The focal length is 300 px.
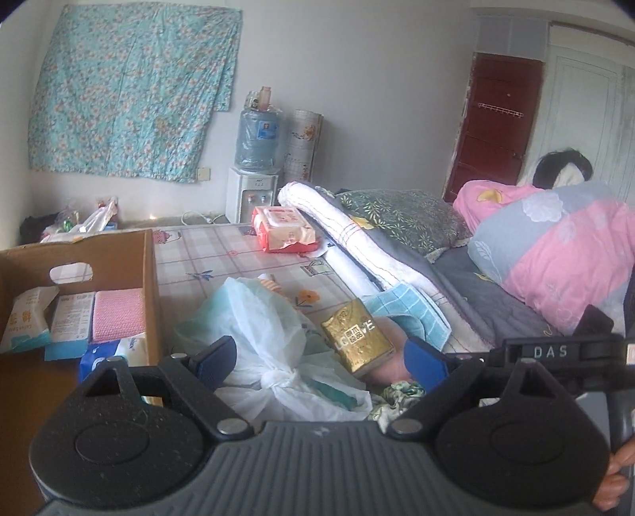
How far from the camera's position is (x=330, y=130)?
2019 millimetres

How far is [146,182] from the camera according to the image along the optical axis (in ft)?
5.323

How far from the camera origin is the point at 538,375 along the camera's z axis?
7.3 centimetres

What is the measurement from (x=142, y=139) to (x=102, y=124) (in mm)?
304

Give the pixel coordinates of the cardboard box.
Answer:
(153, 278)

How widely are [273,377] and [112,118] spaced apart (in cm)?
189.9

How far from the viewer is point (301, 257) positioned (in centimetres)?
62.2

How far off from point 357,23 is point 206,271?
2234mm

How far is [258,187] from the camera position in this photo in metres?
1.783

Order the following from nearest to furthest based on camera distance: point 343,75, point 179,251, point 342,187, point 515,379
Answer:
1. point 515,379
2. point 179,251
3. point 343,75
4. point 342,187

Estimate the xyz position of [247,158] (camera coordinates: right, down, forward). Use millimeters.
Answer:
(-449, -683, 1668)

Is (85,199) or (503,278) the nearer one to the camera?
(503,278)

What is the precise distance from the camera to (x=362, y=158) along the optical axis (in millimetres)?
2261

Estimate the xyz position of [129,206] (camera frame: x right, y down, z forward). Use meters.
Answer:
(-1.266, -0.423, 1.633)

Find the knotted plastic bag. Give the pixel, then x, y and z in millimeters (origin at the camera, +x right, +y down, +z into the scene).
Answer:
(262,337), at (-51, 58, 251)

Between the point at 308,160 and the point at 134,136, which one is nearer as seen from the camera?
the point at 134,136

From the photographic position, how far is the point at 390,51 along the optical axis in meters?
1.876

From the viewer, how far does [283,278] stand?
0.538 metres

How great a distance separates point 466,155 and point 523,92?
0.944 meters
